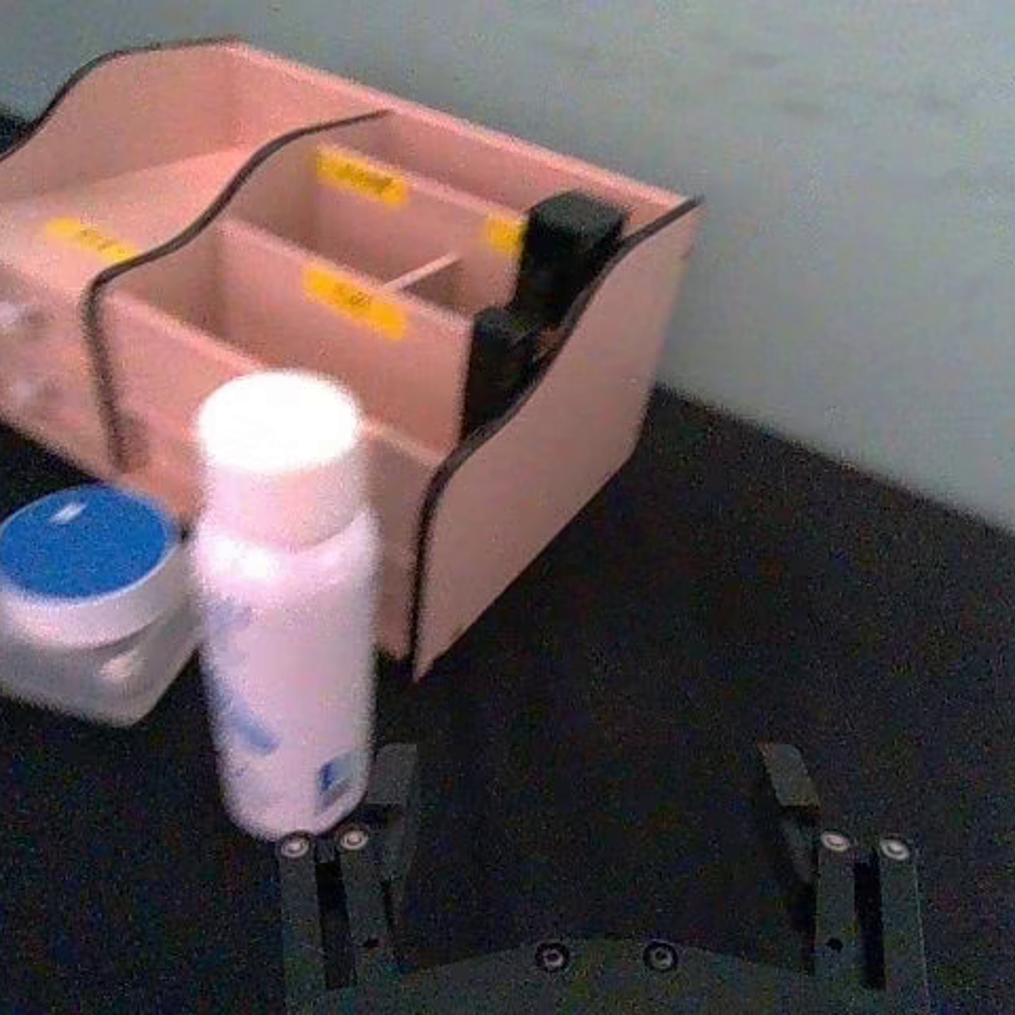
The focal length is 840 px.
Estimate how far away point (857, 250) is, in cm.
42.8
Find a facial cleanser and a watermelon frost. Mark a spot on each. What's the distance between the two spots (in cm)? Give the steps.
Facial cleanser: at (286, 612), depth ≈ 19.2 cm
Watermelon frost: at (79, 582), depth ≈ 24.8 cm
Offset in the image plane ≈ 8.0 cm
Depth offset = 24.8 - 19.2 = 5.6 cm
Total distance = sqrt(offset in the image plane^2 + depth offset^2) = sqrt(8.0^2 + 5.6^2) = 9.8 cm
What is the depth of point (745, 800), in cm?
29.5
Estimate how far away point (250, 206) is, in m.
0.353
